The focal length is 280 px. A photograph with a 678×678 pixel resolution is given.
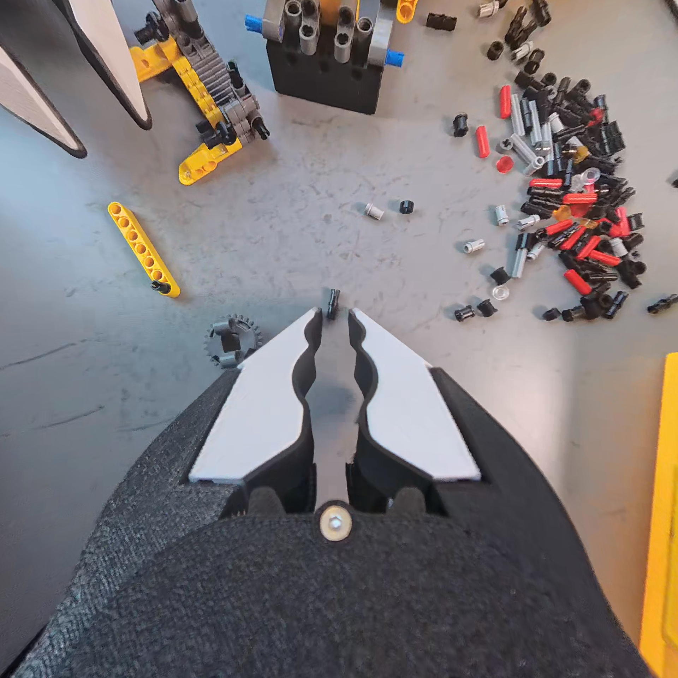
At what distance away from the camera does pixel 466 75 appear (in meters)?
0.161

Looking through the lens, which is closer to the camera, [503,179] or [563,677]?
[563,677]

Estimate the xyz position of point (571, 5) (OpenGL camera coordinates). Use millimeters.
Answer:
(133, 191, -162)

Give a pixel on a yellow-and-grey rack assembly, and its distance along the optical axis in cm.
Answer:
[213,84], 15.0 cm

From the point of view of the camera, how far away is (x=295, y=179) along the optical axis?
15.8 centimetres

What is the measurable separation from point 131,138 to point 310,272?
4.80 inches

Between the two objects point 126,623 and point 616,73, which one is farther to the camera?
point 616,73

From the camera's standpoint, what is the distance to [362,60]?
0.135m

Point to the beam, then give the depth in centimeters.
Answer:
(143, 249), 15.3 centimeters

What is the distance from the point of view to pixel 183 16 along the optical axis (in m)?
0.139

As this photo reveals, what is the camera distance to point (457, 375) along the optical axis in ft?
0.517

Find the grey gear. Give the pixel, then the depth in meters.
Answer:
(231, 341), 0.144 meters

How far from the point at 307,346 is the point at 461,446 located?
0.059 metres

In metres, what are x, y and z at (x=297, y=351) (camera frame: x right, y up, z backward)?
(-0.015, -0.004, -0.102)

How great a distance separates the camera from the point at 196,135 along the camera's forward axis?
0.157m

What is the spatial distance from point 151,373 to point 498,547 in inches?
6.56

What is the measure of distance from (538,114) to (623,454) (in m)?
0.195

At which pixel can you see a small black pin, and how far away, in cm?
(333,301), 15.2 cm

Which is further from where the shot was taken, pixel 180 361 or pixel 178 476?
pixel 180 361

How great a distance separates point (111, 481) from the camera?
0.152 m

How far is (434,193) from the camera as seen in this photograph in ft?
0.523
